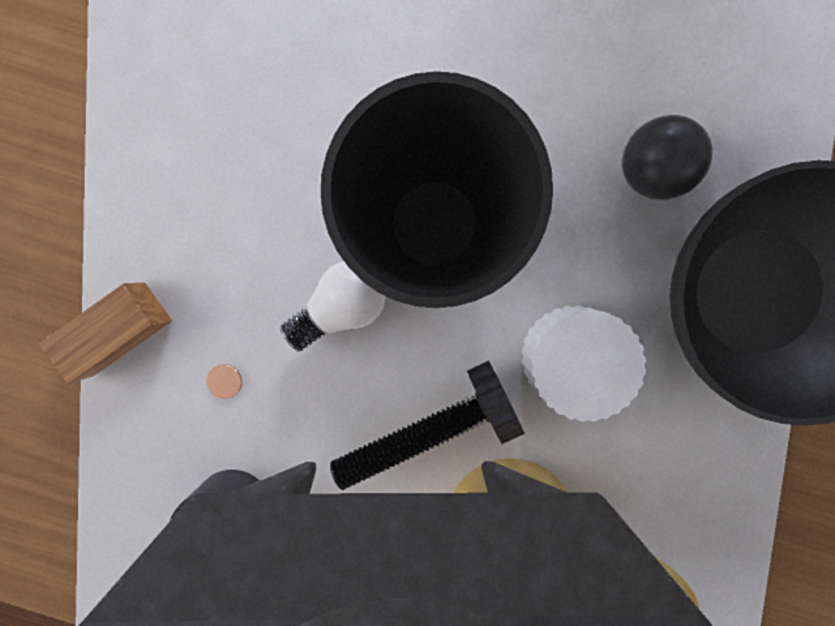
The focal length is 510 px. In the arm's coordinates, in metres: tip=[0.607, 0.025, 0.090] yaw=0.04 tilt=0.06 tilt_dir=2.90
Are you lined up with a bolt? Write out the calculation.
Bolt: at (433, 431)
Where the gripper would land: (411, 392)
Error right in the picture ≈ 0.012 m
Error up in the picture ≈ -0.011 m
Picture right, in the arm's axes = (cos(yaw), sin(yaw)) = (cos(0.04), sin(0.04)) = (0.999, 0.040)
Picture up, in the arm's axes = (-sin(yaw), cos(yaw)) = (-0.040, 0.999)
Move = error right · picture right + error up · picture up = 0.012 · (0.999, 0.040) + (-0.011) · (-0.040, 0.999) = (0.012, -0.011) m
Target = tip + move = (0.607, 0.025) + (0.012, -0.011) = (0.619, 0.014) m
Distance to move = √(0.012² + (-0.011)²) = 0.016 m
Lined up (within 0.02 m)? 0.016 < 0.02, so yes
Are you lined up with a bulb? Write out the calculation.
Bulb: at (333, 308)
Where the gripper would land: (411, 392)
Error right in the picture ≈ -0.035 m
Error up in the picture ≈ 0.045 m
Picture right, in the arm's axes = (cos(yaw), sin(yaw)) = (cos(0.04), sin(0.04)) = (0.999, 0.040)
Picture up, in the arm's axes = (-sin(yaw), cos(yaw)) = (-0.040, 0.999)
Move = error right · picture right + error up · picture up = -0.035 · (0.999, 0.040) + 0.045 · (-0.040, 0.999) = (-0.037, 0.044) m
Target = tip + move = (0.607, 0.025) + (-0.037, 0.044) = (0.570, 0.069) m
Distance to move = √((-0.037)² + 0.044²) = 0.057 m
Lined up (within 0.02 m)? 0.057 ≥ 0.02, so no
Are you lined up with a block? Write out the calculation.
Block: at (105, 331)
Where the gripper would land: (411, 392)
Error right in the picture ≈ -0.148 m
Error up in the picture ≈ 0.032 m
Picture right, in the arm's axes = (cos(yaw), sin(yaw)) = (cos(0.04), sin(0.04)) = (0.999, 0.040)
Picture up, in the arm's axes = (-sin(yaw), cos(yaw)) = (-0.040, 0.999)
Move = error right · picture right + error up · picture up = -0.148 · (0.999, 0.040) + 0.032 · (-0.040, 0.999) = (-0.149, 0.026) m
Target = tip + move = (0.607, 0.025) + (-0.149, 0.026) = (0.458, 0.051) m
Distance to move = √((-0.149)² + 0.026²) = 0.151 m
Lined up (within 0.02 m)? 0.151 ≥ 0.02, so no
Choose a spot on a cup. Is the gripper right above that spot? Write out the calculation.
Cup: at (436, 189)
Where the gripper would land: (411, 392)
Error right in the picture ≈ 0.011 m
Error up in the picture ≈ 0.103 m
Picture right, in the arm's axes = (cos(yaw), sin(yaw)) = (cos(0.04), sin(0.04)) = (0.999, 0.040)
Picture up, in the arm's axes = (-sin(yaw), cos(yaw)) = (-0.040, 0.999)
Move = error right · picture right + error up · picture up = 0.011 · (0.999, 0.040) + 0.103 · (-0.040, 0.999) = (0.007, 0.103) m
Target = tip + move = (0.607, 0.025) + (0.007, 0.103) = (0.614, 0.128) m
Distance to move = √(0.007² + 0.103²) = 0.103 m
Lined up (within 0.02 m)? 0.103 ≥ 0.02, so no
